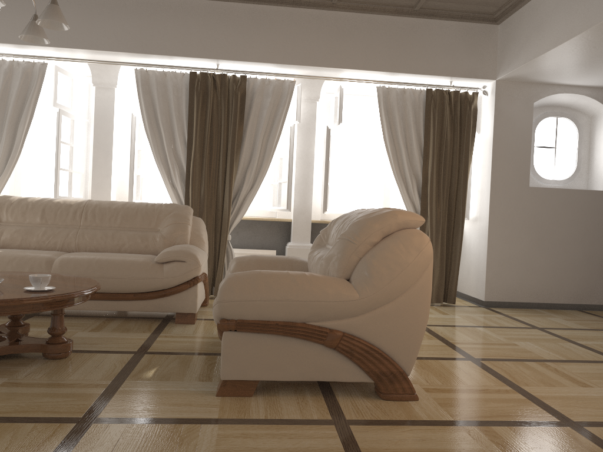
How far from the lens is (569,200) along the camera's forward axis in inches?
212

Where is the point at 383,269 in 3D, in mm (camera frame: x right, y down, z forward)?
(382, 204, 2429)

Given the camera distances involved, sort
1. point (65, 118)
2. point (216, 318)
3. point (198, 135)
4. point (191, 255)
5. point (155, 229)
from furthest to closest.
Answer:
point (65, 118), point (198, 135), point (155, 229), point (191, 255), point (216, 318)

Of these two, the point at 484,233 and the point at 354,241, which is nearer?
the point at 354,241

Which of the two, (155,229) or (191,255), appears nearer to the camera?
(191,255)

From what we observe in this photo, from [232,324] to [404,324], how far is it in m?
0.79

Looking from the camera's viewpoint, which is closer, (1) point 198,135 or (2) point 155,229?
(2) point 155,229

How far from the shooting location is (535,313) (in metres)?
5.03

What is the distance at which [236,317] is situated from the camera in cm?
234

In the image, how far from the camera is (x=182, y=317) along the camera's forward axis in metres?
3.86

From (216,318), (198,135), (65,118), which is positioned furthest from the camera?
(65,118)

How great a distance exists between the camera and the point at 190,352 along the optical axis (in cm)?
308

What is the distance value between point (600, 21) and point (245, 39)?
9.79ft

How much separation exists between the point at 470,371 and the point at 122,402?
187 centimetres

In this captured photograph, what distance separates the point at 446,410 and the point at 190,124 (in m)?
3.74

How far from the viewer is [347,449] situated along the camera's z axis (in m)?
1.88

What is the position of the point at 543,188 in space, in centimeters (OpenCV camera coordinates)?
(248, -38, 535)

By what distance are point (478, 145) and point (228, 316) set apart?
4161 millimetres

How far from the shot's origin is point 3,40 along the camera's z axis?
481cm

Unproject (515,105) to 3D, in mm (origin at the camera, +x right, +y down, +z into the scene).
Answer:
(2171, -1221, 5296)

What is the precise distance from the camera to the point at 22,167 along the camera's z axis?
5.82m

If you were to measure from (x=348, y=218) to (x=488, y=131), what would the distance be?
306 centimetres

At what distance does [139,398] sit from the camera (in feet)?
7.55
